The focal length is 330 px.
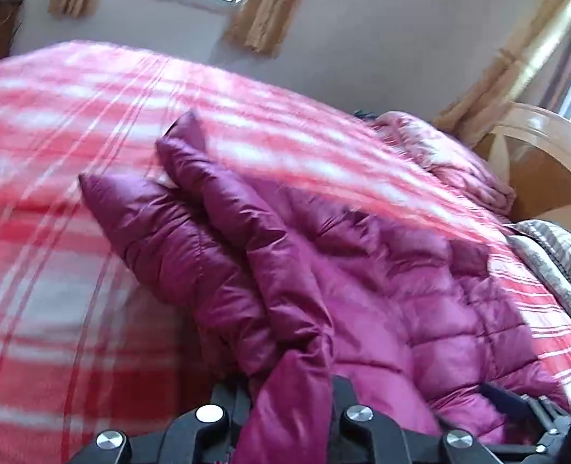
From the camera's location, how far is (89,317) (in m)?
0.18

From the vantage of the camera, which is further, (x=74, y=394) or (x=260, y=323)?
(x=74, y=394)

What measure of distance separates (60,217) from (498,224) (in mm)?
1165

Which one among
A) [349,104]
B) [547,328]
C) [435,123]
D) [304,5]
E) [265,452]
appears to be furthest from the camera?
[349,104]

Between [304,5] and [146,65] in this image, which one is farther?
[304,5]

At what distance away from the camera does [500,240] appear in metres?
0.81

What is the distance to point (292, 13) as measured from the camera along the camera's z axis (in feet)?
5.79

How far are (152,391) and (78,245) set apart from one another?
0.14m

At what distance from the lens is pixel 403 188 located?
745 mm

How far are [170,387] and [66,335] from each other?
0.07 m

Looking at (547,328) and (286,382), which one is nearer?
(286,382)

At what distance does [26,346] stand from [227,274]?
138 mm

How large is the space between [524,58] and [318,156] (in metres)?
1.33

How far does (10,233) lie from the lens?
0.646 ft

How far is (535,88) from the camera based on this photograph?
1140mm

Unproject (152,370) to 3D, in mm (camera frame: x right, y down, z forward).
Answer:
(-77, 78, 166)

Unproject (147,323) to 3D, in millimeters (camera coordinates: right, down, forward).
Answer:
(-88, 57, 193)

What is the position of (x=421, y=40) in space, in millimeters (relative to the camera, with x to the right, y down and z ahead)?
(1016, -1462, 2025)

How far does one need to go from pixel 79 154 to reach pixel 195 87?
0.55 m

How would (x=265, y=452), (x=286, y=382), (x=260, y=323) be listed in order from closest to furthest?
(x=265, y=452) → (x=286, y=382) → (x=260, y=323)

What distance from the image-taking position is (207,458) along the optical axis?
0.209 ft

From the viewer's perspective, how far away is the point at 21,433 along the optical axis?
0.333 feet

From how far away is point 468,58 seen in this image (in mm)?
1667
